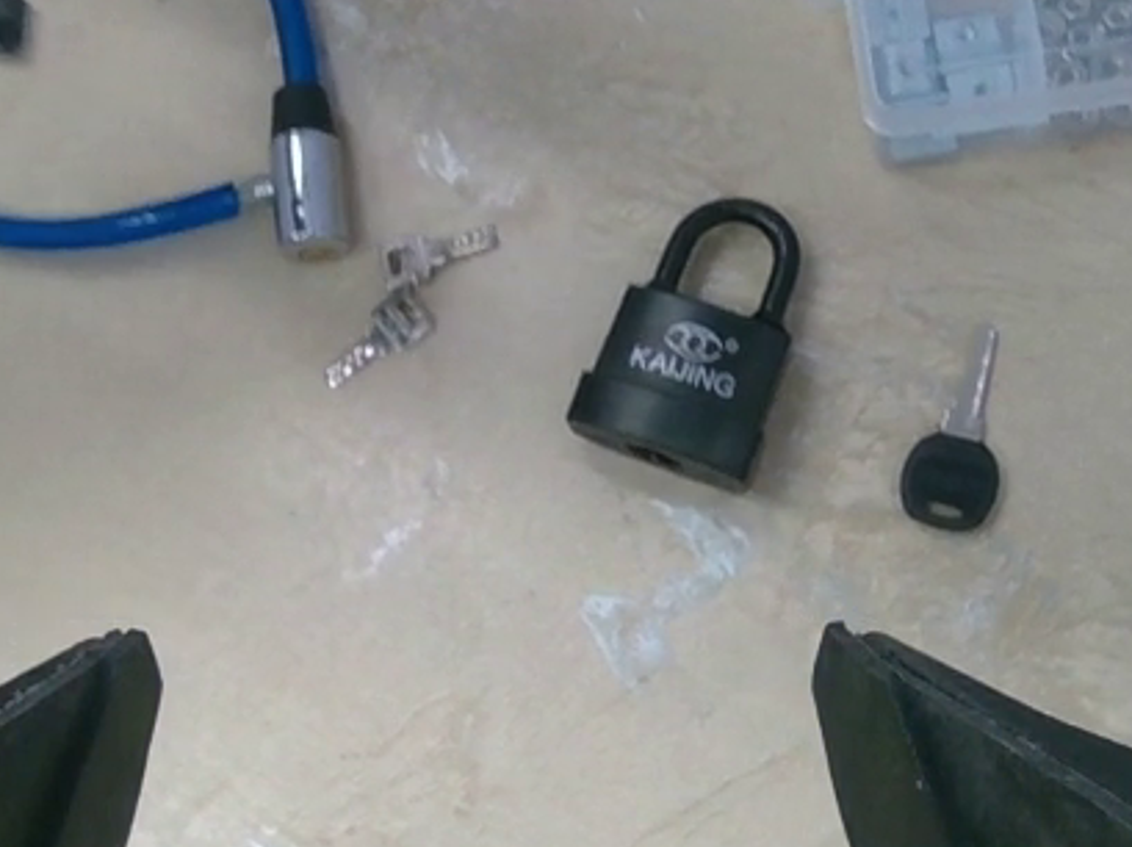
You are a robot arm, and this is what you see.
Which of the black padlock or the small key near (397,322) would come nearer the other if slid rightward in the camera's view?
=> the small key
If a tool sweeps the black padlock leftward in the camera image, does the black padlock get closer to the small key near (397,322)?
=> yes
